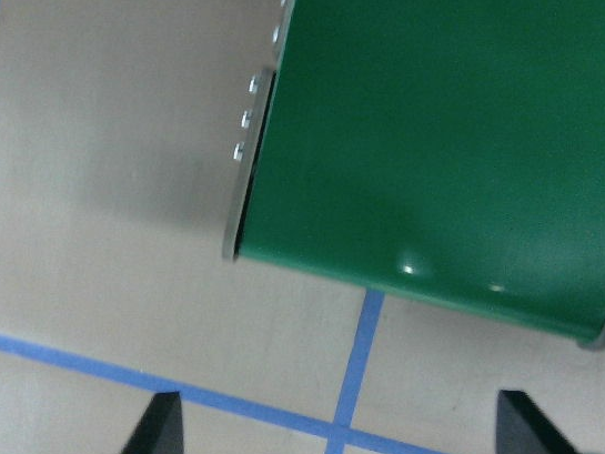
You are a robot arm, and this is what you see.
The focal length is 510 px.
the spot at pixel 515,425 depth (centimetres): 13
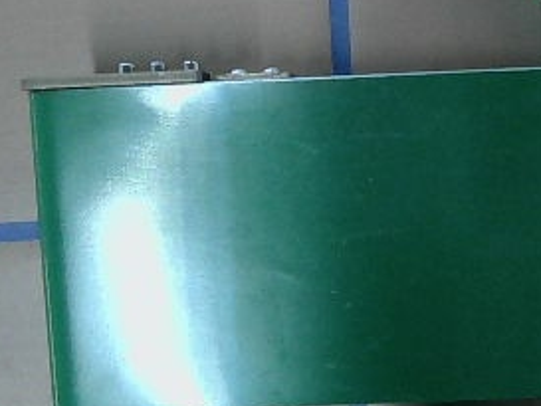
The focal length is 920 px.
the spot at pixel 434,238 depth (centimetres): 41
